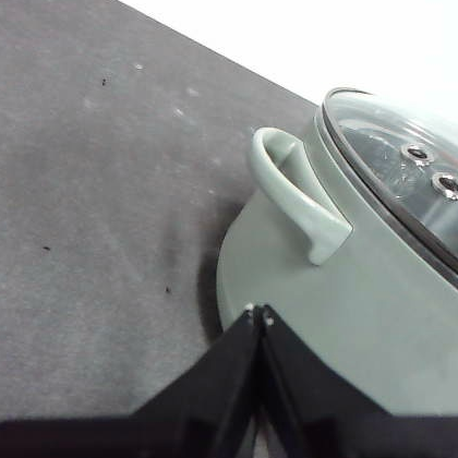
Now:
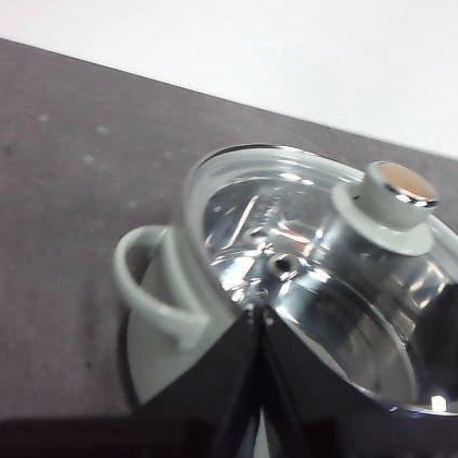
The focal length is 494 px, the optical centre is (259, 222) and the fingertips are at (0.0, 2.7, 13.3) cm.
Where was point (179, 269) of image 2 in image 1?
[314, 174]
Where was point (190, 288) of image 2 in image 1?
[329, 192]
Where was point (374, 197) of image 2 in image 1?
out of view
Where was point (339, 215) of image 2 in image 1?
out of view
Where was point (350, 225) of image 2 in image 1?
out of view
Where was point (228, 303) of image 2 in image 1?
[382, 210]
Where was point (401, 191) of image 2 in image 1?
out of view
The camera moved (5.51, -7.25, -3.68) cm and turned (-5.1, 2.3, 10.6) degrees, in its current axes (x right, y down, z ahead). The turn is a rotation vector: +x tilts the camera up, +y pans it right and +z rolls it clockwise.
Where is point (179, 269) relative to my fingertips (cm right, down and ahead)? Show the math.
Same point in image 1: (314, 174)
Lens distortion: small
Without the rotation = (314, 174) rotated by (5.1, -2.3, -10.6) degrees = (281, 122)
Parallax in y = 122 - 269 = -147 px
Pixels from centre = 122 - 222 = -100 px
Depth = (focal length · move down - pixels from centre · move ahead) / parallax = (494 · (-7.25) - (-100) · (-3.68)) / (-147) = (-3581.5 - 368) / (-147) = -3949.5 / (-147) = 26.9 cm
Right of the camera = (x - centre x) · depth / focal length = (179 - 259) · 26.9 / 494 = -4.4 cm
Down from the camera = (y - centre y) · depth / focal length = (269 - 222) · 26.9 / 494 = 2.6 cm
From the fingertips = (right, down, depth) - fingertips = (-4.4, 2.6, 26.9) - (0.0, 2.7, 13.3) = (-4.4, -0.1, 13.6) cm
Between the fingers? no
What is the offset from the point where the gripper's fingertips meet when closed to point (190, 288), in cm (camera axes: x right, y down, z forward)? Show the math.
Same point in image 1: (329, 192)
Lens distortion: small
Without the rotation = (329, 192) rotated by (5.1, -2.3, -10.6) degrees = (299, 137)
Parallax in y = 137 - 288 = -151 px
Pixels from centre = 137 - 222 = -85 px
Depth = (focal length · move down - pixels from centre · move ahead) / parallax = (494 · (-7.25) - (-85) · (-3.68)) / (-151) = (-3581.5 - 312.8) / (-151) = -3894.3 / (-151) = 25.8 cm
Right of the camera = (x - centre x) · depth / focal length = (190 - 259) · 25.8 / 494 = -3.6 cm
Down from the camera = (y - centre y) · depth / focal length = (288 - 222) · 25.8 / 494 = 3.4 cm
From the fingertips = (right, down, depth) - fingertips = (-3.6, 3.4, 25.8) - (0.0, 2.7, 13.3) = (-3.6, 0.7, 12.5) cm
Between the fingers? no
